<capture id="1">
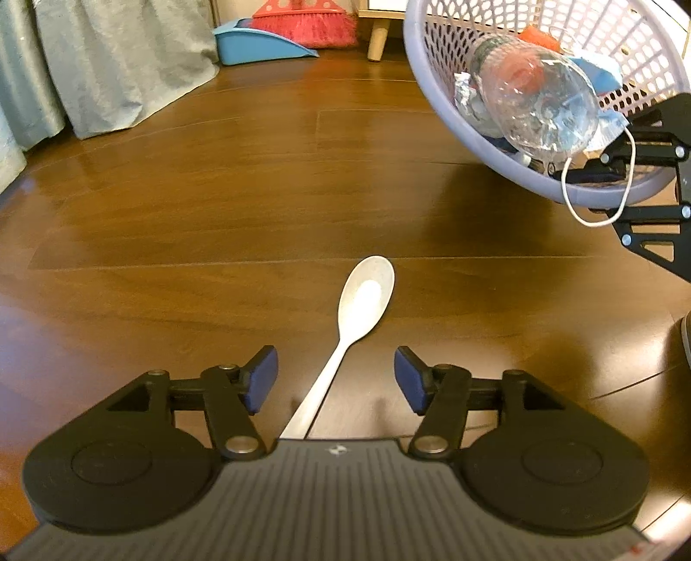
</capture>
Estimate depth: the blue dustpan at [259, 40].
21.8 in
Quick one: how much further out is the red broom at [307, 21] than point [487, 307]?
14.0 in
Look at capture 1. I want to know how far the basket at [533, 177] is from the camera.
6.5 in
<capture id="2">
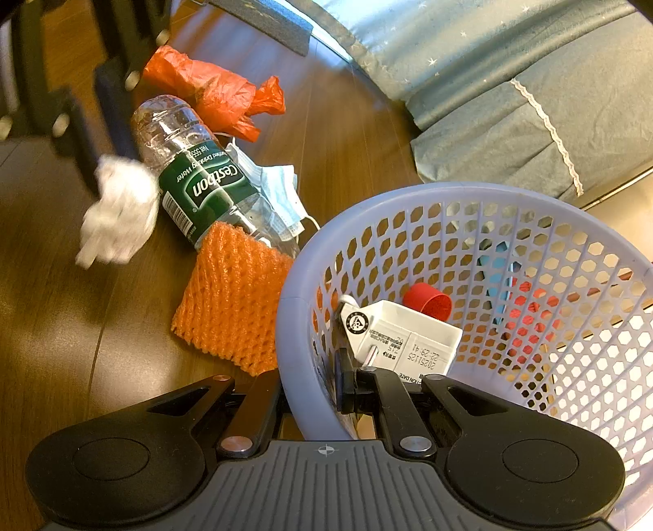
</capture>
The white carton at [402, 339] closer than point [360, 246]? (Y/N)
Y
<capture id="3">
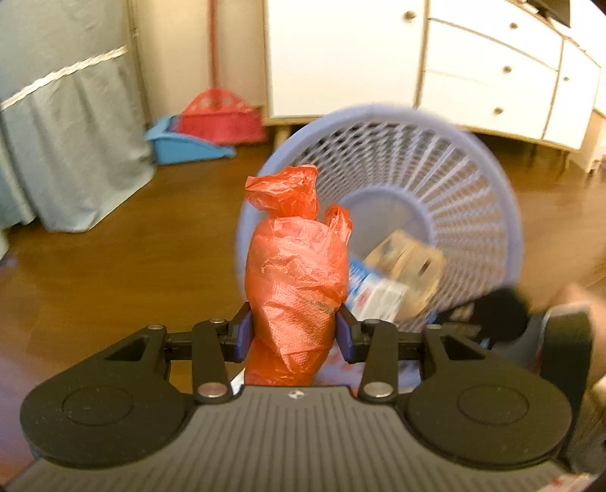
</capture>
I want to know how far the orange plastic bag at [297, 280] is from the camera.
5.4 in
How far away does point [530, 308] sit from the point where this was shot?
5.4 in
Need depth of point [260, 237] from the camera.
6.0 in
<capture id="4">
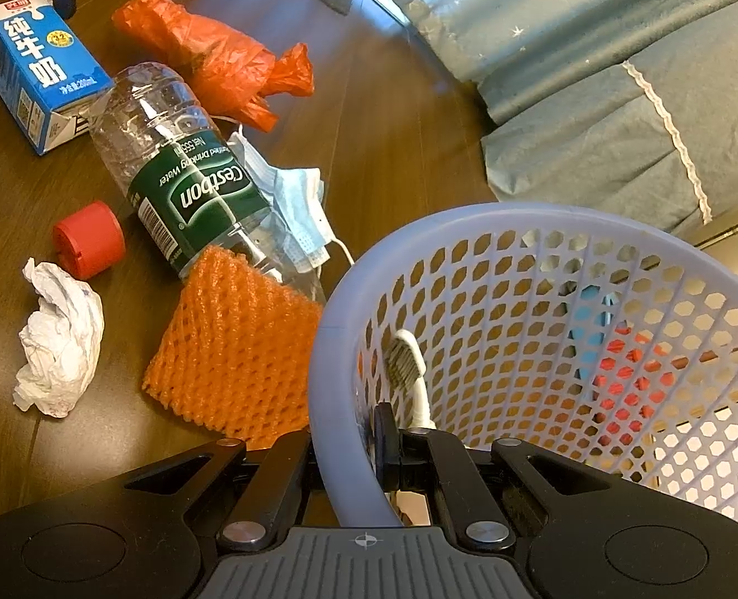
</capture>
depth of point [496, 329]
8.1 in
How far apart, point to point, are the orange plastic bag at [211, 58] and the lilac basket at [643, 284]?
11.6 in
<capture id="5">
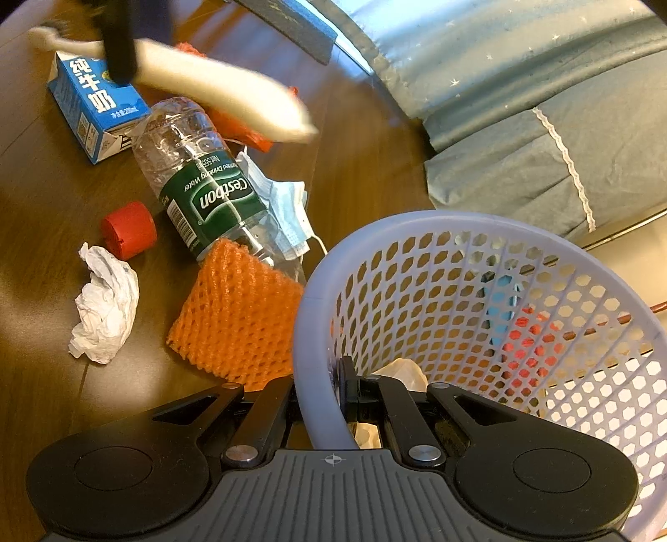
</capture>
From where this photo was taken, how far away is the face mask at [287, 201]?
9.4 in
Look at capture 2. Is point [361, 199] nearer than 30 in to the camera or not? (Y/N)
Y
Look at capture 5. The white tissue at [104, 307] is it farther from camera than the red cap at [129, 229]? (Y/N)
N
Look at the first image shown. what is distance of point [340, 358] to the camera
8.1 in
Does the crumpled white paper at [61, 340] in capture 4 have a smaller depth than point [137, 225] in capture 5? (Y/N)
Y
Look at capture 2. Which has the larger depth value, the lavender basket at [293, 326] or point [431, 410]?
The lavender basket at [293, 326]
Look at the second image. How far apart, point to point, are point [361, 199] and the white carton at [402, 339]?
12.6 in
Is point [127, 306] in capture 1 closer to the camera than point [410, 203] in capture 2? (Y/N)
N
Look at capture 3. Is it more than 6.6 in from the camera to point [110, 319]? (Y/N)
Y
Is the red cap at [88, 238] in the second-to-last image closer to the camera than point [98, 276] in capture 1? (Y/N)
Y
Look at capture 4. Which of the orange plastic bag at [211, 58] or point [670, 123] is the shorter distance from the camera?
The orange plastic bag at [211, 58]
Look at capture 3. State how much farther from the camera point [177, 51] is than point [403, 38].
6.0 in
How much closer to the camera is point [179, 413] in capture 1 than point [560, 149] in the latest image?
12.7 in
